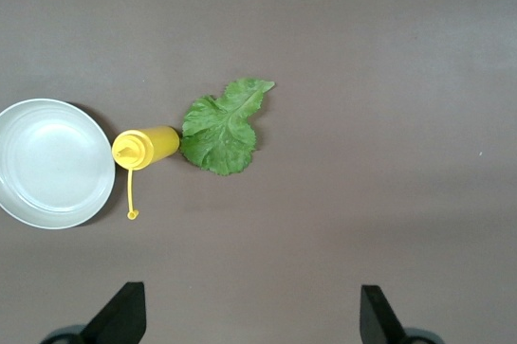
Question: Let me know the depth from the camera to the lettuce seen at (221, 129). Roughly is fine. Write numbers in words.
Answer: fifty-five centimetres

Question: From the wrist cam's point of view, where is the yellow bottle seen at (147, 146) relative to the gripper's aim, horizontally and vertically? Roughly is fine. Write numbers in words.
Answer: left fourteen centimetres, then up four centimetres

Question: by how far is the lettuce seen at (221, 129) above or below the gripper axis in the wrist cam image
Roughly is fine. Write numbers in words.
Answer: up six centimetres

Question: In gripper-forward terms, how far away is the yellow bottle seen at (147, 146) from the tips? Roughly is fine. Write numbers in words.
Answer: twenty-seven centimetres

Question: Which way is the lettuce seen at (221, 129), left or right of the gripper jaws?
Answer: left

